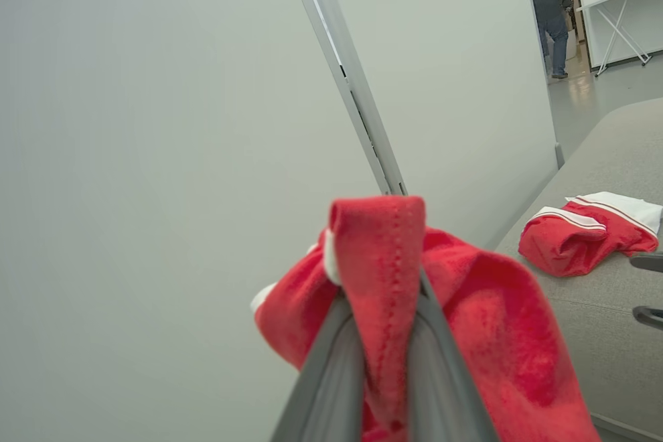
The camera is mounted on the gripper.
**Next: overall length of the clothing at (x=605, y=223). Answer in cm. Tell me briefly.**
I'd say 23.4 centimeters.

